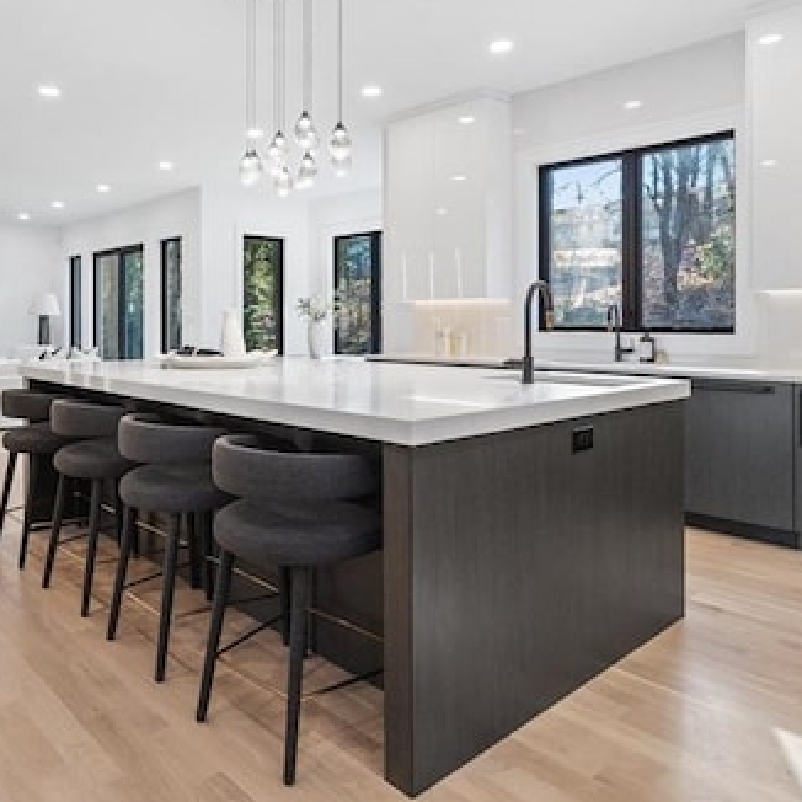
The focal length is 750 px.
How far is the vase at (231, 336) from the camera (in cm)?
381.9
